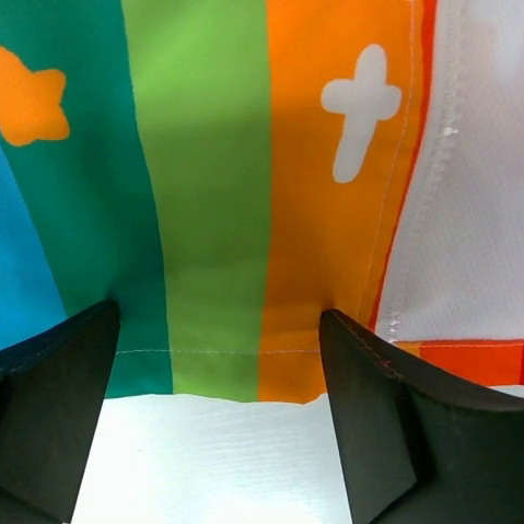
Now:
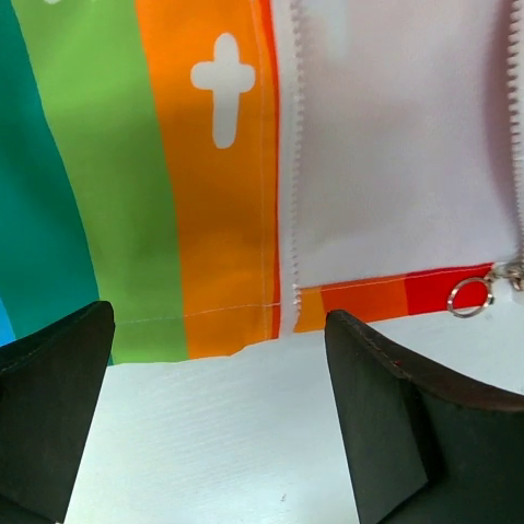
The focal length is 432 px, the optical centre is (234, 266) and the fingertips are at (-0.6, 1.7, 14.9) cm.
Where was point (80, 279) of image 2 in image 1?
[148, 299]
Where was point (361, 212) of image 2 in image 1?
[490, 266]
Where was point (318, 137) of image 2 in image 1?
[459, 177]
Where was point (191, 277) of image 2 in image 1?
[274, 315]
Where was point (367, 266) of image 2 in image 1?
[482, 326]
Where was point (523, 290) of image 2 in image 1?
out of view
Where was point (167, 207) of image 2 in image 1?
[262, 238]
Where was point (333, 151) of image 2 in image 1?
[473, 195]
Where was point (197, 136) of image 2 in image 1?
[314, 168]
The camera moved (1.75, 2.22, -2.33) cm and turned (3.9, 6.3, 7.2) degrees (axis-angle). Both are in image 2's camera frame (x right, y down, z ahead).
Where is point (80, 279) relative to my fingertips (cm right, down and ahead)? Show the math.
In image 1: (148, 299)
Lens distortion: small
With the camera's turn undone = (148, 299) rotated by (-3.9, -6.3, -7.2) degrees = (103, 344)
Shift in y = 344 − 279 = 65 px
Pixels from centre = 344 − 266 = 78 px
Depth = (focal length × move down − pixels from centre × move ahead) / shift = (432 × 2.22 − 78 × (-2.33)) / 65 = (959.04 − (-181.74)) / 65 = 1140.78 / 65 = 17.6 cm
Right of the camera = (x − centre x) × depth / focal length = (80 − 234) × 17.6 / 432 = -6.3 cm
Down from the camera = (y − centre y) × depth / focal length = (279 − 266) × 17.6 / 432 = 0.5 cm
From the fingertips = (right, down, depth) − fingertips = (-6.3, 0.5, 17.6) − (-0.6, 1.7, 14.9) = (-5.7, -1.2, 2.7) cm
Between the fingers? no
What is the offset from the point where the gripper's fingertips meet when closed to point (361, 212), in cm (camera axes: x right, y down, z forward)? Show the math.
In image 1: (490, 266)
Lens distortion: small
With the camera's turn undone = (490, 266) rotated by (-3.9, -6.3, -7.2) degrees = (430, 267)
Shift in x = 430 − 361 = 69 px
Pixels from centre = 430 − 234 = 196 px
Depth = (focal length × move right − pixels from centre × move ahead) / shift = (432 × 1.75 − 196 × (-2.33)) / 69 = (756 − (-456.68)) / 69 = 1212.68 / 69 = 17.6 cm
Right of the camera = (x − centre x) × depth / focal length = (361 − 234) × 17.6 / 432 = 5.2 cm
Down from the camera = (y − centre y) × depth / focal length = (212 − 266) × 17.6 / 432 = -2.2 cm
From the fingertips = (right, down, depth) − fingertips = (5.2, -2.2, 17.6) − (-0.6, 1.7, 14.9) = (5.8, -3.9, 2.7) cm
Between the fingers? no
